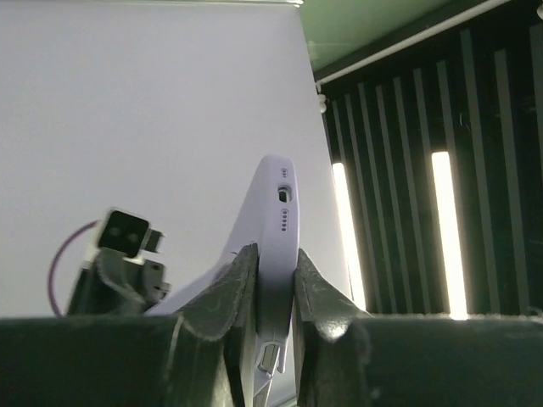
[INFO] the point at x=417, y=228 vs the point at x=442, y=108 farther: point at x=417, y=228
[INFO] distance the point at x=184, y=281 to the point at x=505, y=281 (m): 1.76
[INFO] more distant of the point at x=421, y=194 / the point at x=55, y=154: point at x=421, y=194
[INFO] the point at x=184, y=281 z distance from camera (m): 0.83
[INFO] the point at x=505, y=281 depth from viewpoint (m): 1.85
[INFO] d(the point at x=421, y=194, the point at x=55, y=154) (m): 2.02
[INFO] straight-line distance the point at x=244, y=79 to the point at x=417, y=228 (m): 1.78
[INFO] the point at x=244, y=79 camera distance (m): 0.89
